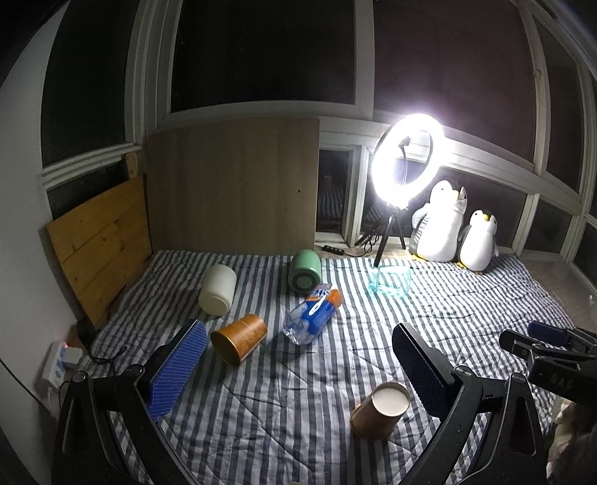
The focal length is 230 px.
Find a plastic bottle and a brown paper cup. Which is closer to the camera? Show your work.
Plastic bottle: at (303, 324), depth ≈ 38.3 cm
Brown paper cup: at (235, 341), depth ≈ 33.5 cm
Comparison: 33.5 < 38.3
Closer: brown paper cup
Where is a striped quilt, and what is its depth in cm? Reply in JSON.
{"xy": [270, 420], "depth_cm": 27.6}
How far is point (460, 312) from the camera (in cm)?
46.7
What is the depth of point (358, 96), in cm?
53.3
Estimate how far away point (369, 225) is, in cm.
78.1
